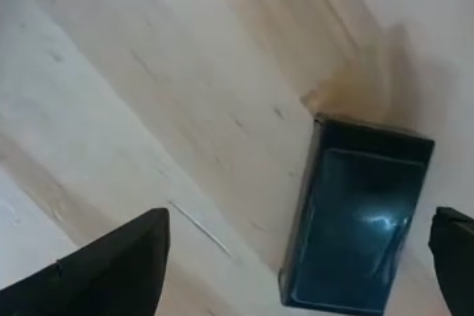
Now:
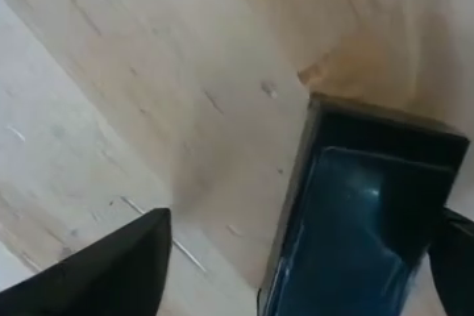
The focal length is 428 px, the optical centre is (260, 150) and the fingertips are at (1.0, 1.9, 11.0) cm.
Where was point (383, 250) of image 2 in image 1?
[376, 231]
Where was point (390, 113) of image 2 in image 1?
[373, 125]
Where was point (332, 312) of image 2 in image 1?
[338, 281]
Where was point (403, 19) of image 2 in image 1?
[376, 55]
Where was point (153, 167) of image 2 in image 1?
[194, 178]
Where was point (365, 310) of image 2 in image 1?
[364, 281]
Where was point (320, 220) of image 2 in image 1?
[326, 208]
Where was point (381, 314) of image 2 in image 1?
[377, 284]
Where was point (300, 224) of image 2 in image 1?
[311, 213]
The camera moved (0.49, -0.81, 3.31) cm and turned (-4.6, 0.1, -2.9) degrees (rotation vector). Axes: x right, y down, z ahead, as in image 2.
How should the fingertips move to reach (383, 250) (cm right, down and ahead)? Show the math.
Same point in image 1: (376, 231)
Lens distortion: small
Corrected for the turn = (376, 231) rotated by (4.6, -0.1, 2.9) degrees = (370, 201)
Disparity in y = 201 - 250 = -49 px
Pixels from centre = 201 - 150 = 51 px
Depth = (focal length * move down - pixels from centre * move ahead) / disparity = (428 * (-0.81) - 51 * 3.31) / (-49) = (-346.68 - 168.81) / (-49) = -515.49 / (-49) = 10.5 cm
Right of the camera = (x - centre x) * depth / focal length = (383 - 260) * 10.5 / 428 = 3.0 cm
Down from the camera = (y - centre y) * depth / focal length = (250 - 150) * 10.5 / 428 = 2.5 cm
From the fingertips = (right, down, depth) - fingertips = (3.0, 2.5, 10.5) - (1.0, 1.9, 11.0) = (2.0, 0.6, -0.5) cm
Between the fingers? maybe
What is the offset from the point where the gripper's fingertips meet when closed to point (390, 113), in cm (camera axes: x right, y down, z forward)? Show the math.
Same point in image 1: (373, 125)
Lens distortion: small
Corrected for the turn = (373, 125) rotated by (4.6, -0.1, 2.9) degrees = (375, 96)
Disparity in y = 96 - 113 = -17 px
Pixels from centre = 96 - 150 = -54 px
Depth = (focal length * move down - pixels from centre * move ahead) / disparity = (428 * (-0.81) - (-54) * 3.31) / (-17) = (-346.68 - (-178.74)) / (-17) = -167.94 / (-17) = 9.9 cm
Right of the camera = (x - centre x) * depth / focal length = (390 - 260) * 9.9 / 428 = 3.0 cm
Down from the camera = (y - centre y) * depth / focal length = (113 - 150) * 9.9 / 428 = -0.9 cm
From the fingertips = (right, down, depth) - fingertips = (3.0, -0.9, 9.9) - (1.0, 1.9, 11.0) = (2.0, -2.8, -1.1) cm
Between the fingers? no
